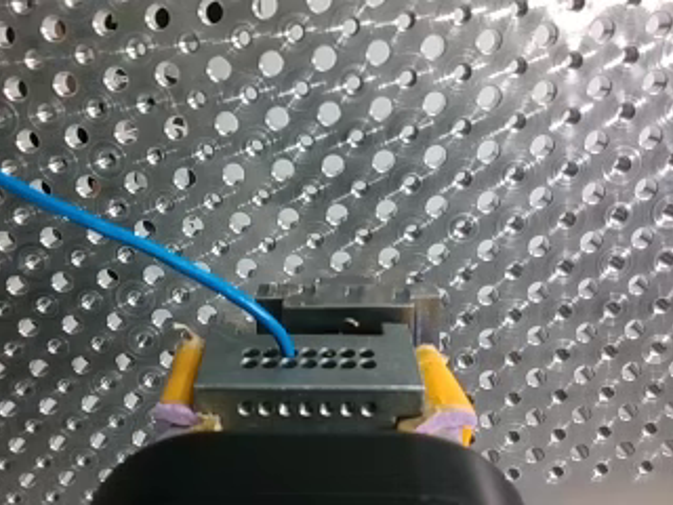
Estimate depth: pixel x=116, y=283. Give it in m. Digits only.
0.27
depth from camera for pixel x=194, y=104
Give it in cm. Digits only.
24
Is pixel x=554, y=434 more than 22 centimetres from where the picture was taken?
Yes
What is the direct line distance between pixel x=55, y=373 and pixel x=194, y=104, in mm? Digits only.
137
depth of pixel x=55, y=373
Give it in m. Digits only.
0.28
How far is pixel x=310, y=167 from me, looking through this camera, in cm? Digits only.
25
